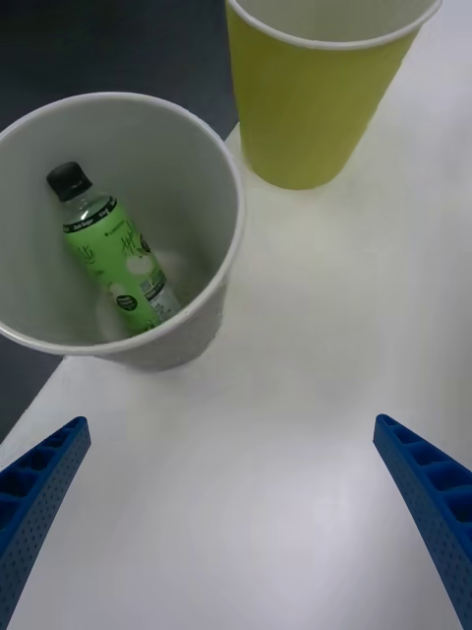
is the cap near (69,180) narrow enough for a gripper opening of 0.06 m? Yes or no? Yes.
Right or left? Which way must the cap near (69,180) be moved for it to appear horizontally centred in the photo? Right.
